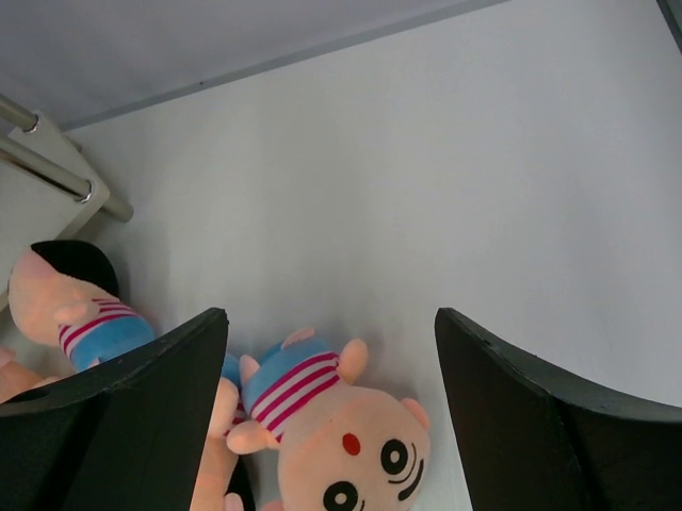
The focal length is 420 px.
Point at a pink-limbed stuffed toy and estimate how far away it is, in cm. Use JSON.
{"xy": [354, 444], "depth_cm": 27.8}
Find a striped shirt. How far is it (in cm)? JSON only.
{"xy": [112, 309], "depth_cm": 40.5}
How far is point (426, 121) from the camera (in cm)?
45.0
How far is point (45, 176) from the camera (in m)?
0.42
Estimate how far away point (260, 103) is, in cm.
52.6
